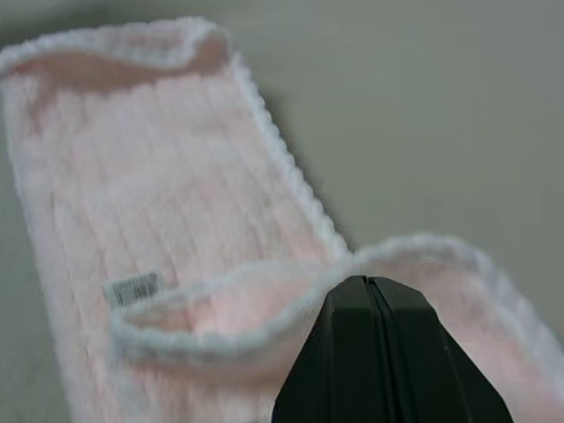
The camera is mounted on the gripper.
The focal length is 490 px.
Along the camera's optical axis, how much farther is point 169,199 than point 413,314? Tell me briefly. Looks like 0.124 m.
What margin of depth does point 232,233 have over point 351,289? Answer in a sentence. I'd say 0.099 m.
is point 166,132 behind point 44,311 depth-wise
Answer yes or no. yes
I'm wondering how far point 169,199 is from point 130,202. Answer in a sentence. That's roughly 0.015 m.
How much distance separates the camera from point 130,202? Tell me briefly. Estimated at 0.196 m.
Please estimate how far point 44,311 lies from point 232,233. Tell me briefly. 0.072 m or so.
